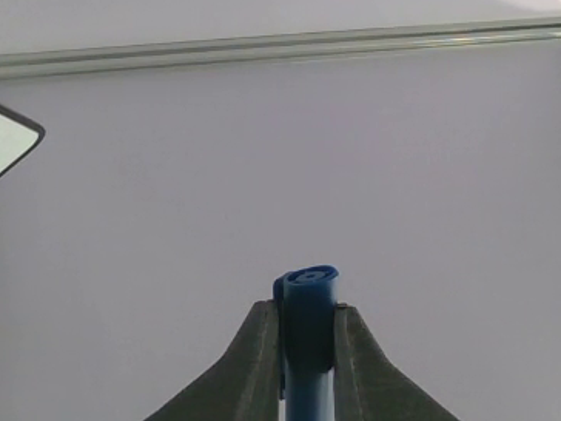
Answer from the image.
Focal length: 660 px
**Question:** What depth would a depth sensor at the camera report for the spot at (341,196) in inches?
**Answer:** 37.8 in

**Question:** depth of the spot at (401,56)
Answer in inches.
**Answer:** 40.8 in

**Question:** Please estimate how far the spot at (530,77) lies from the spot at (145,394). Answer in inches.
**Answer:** 29.4 in

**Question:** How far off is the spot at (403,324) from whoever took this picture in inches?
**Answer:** 35.7 in

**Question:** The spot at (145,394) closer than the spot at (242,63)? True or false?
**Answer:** true

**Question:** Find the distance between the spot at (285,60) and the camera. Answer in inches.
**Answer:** 40.3 in

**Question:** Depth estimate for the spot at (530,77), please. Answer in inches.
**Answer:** 40.8 in

